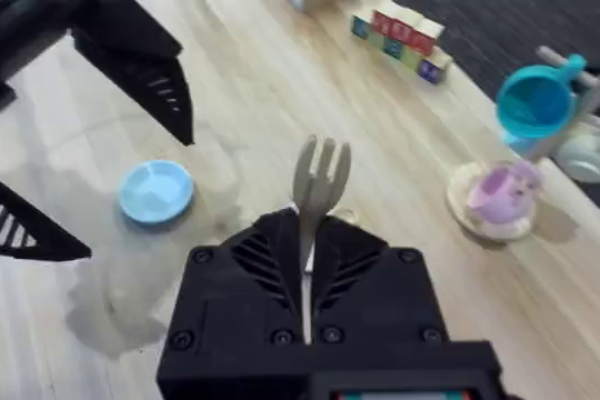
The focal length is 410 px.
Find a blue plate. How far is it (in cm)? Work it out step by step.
Location: (157, 190)
Edges: (118, 193), (193, 193)
Apparent size = 193 - 118 = 75 px
Actual size ≈ 8.1 cm
Distance from the camera = focal length * actual size / apparent size = 410 * 8.1 / 75 = 44.3 cm
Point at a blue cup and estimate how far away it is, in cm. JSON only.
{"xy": [538, 95], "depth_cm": 34.2}
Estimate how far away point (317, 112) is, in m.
0.53
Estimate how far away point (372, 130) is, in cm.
51.5
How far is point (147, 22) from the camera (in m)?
0.26
